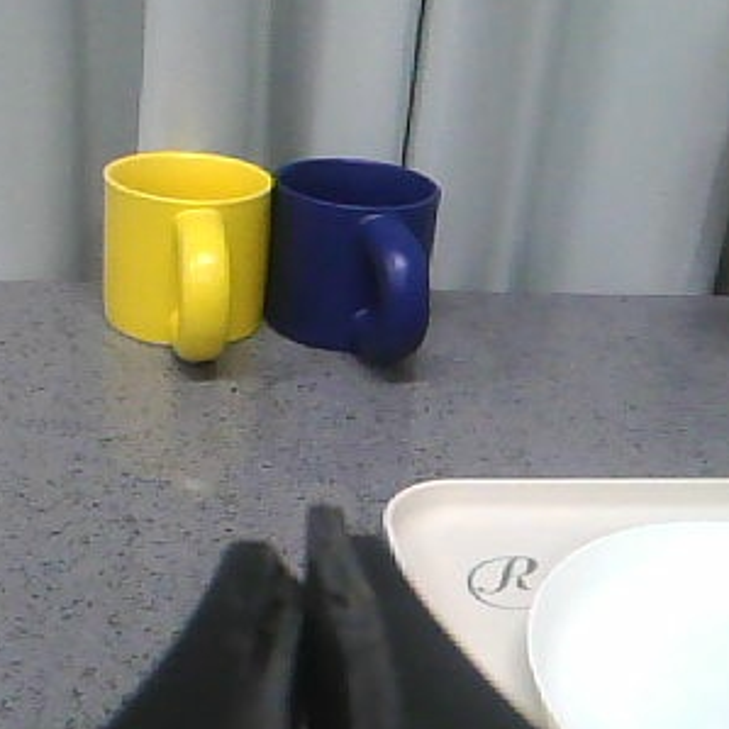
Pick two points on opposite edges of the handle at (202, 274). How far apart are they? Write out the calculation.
Physical size ≈ 7.4 cm
Opposite edges: (202, 210), (202, 362)
Size in pixels = 362 − 210 = 152 px
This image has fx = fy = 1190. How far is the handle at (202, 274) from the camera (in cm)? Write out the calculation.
Distance = focal length × physical size ÷ size in pixels = 1190 × 7.4 ÷ 152 = 57.9 cm
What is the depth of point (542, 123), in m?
0.691
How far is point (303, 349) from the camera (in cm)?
62.9
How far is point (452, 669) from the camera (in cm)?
9.0
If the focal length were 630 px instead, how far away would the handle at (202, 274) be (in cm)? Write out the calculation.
Distance = focal length × physical size ÷ size in pixels = 630 × 7.4 ÷ 152 = 30.7 cm
